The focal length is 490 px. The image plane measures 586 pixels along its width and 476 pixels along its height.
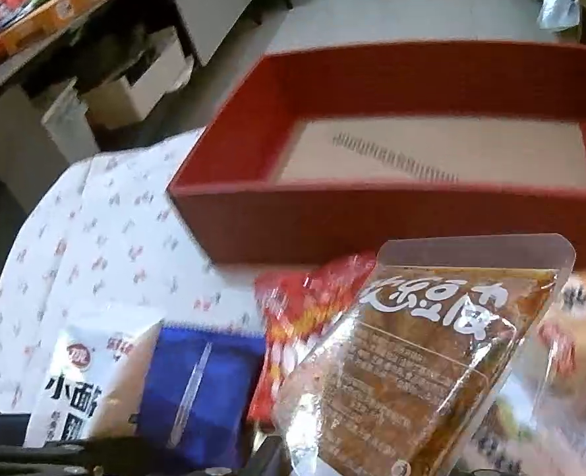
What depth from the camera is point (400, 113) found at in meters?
0.417

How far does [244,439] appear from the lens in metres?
0.231

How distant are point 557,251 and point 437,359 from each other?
4.3 cm

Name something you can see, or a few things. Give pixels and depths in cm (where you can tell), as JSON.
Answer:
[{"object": "red box", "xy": [410, 208], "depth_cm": 25.6}, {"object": "clear brown packet", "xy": [410, 397]}, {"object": "blue wafer wrapper", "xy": [202, 384], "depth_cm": 25.2}]

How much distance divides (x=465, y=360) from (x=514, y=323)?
0.015 m

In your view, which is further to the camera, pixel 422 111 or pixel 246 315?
pixel 422 111

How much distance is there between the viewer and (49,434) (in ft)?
0.590

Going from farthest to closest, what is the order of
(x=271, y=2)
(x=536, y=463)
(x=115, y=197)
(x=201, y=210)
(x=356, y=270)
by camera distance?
(x=271, y=2) > (x=115, y=197) > (x=201, y=210) > (x=356, y=270) > (x=536, y=463)

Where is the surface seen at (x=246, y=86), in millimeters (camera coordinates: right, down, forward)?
(-40, -125, 390)

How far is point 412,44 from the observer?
1.230ft

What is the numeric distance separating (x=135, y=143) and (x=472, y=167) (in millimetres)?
728

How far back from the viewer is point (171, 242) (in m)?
0.381

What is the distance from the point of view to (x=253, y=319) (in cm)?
30.1

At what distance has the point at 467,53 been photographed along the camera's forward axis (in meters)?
0.362

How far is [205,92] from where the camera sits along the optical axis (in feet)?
4.244

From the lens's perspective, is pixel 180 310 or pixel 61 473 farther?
pixel 180 310

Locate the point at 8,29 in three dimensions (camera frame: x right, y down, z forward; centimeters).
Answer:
(-49.0, -38.2, 69.2)

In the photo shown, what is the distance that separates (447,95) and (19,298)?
408 mm
